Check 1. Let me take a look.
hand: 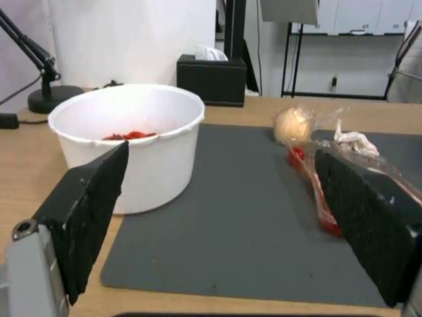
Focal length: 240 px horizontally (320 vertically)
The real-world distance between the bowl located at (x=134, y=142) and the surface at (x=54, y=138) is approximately 344 mm.
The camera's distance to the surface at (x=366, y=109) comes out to 759 mm.
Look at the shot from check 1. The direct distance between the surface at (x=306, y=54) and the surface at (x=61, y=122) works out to 3044 mm.
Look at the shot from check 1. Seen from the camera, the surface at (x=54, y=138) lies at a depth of 512 mm.
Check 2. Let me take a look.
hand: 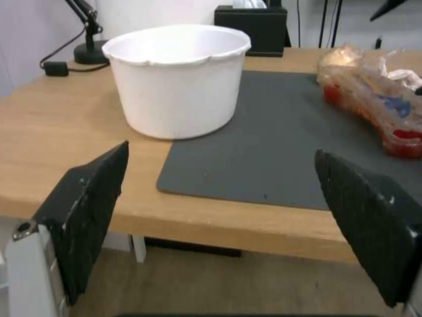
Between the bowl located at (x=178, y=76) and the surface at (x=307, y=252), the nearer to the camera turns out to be the surface at (x=307, y=252).
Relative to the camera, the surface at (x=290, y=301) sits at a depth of 1064 mm.
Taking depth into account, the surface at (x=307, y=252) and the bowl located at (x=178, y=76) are 210 mm apart.
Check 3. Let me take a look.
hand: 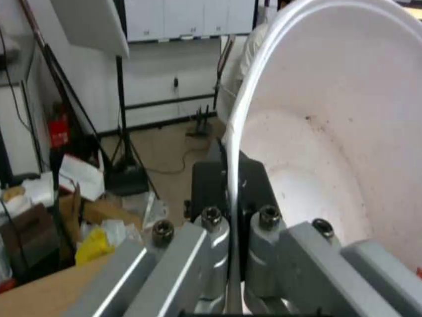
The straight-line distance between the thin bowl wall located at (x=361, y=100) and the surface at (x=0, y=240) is 992 mm.
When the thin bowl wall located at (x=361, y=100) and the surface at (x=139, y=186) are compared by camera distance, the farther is the surface at (x=139, y=186).
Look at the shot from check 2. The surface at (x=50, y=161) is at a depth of 317 mm.
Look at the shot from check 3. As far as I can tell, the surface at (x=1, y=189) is 952 mm from the camera.
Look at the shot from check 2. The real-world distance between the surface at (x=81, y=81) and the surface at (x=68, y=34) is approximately 398 mm.
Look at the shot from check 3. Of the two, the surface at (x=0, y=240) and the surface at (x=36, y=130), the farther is the surface at (x=36, y=130).
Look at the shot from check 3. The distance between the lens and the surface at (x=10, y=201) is 852 mm.
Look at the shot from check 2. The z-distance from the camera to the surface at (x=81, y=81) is 553 mm.
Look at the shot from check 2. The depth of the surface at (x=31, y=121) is 403 mm.
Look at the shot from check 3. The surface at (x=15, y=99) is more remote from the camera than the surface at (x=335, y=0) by 1128 mm.
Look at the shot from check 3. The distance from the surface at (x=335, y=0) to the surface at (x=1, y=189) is 1244 mm.
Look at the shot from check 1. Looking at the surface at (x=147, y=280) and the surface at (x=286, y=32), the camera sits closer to the surface at (x=147, y=280).
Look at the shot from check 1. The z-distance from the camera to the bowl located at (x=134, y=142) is 278 mm.
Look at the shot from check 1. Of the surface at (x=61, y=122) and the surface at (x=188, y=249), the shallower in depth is the surface at (x=188, y=249).
